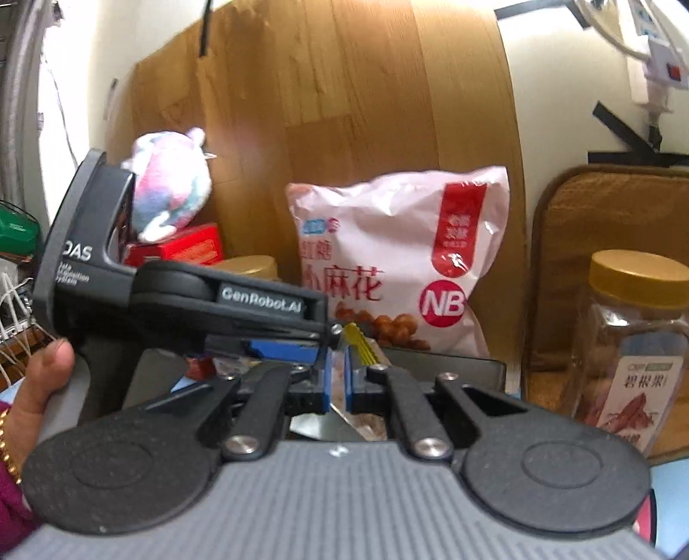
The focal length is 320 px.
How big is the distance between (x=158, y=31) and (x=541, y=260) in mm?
711

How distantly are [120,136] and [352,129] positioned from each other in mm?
517

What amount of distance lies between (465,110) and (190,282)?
0.962 ft

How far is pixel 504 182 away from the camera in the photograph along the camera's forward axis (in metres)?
0.270

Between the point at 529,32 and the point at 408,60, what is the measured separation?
140mm

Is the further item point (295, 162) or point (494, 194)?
point (295, 162)

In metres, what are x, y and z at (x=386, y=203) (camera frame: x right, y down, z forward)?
(0.047, -0.072, 0.304)

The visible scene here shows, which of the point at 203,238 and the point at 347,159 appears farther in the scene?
the point at 203,238

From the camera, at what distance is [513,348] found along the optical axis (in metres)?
0.320

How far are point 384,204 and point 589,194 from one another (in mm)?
210

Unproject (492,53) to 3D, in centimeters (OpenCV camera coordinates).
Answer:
(15.6, -22.5, 23.5)

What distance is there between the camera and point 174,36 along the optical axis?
1.257 feet

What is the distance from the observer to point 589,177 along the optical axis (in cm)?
22.7

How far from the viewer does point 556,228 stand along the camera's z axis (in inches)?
10.22

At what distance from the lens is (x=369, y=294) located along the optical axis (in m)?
0.302

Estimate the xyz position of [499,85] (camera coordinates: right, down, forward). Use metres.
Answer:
(0.161, -0.190, 0.247)

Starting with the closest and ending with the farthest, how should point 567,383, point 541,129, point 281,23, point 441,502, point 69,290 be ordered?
point 441,502 → point 69,290 → point 567,383 → point 541,129 → point 281,23

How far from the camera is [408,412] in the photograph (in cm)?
6.9

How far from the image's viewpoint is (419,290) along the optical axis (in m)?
0.284

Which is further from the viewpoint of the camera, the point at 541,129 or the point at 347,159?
the point at 347,159

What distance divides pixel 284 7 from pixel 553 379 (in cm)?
54.7

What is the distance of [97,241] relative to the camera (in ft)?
0.404

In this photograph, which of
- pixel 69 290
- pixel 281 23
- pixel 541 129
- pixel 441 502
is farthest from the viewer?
pixel 281 23
